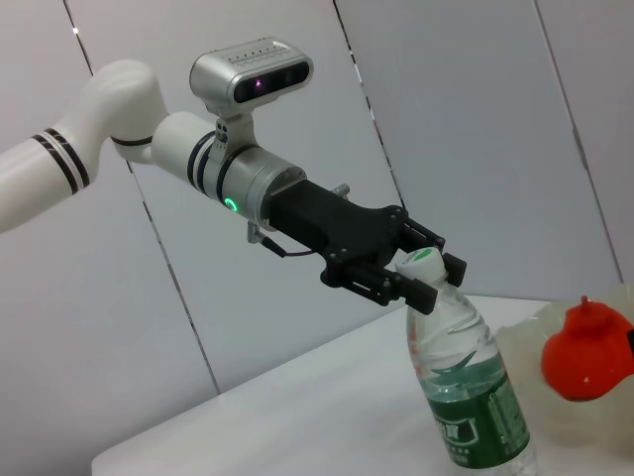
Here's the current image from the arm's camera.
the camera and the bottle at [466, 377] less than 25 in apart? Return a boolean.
True
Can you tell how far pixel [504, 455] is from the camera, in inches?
16.3 in
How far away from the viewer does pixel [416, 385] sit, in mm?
687 mm
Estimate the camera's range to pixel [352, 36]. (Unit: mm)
1022 mm
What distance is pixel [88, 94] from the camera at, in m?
0.511 m
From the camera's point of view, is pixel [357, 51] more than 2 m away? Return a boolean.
False
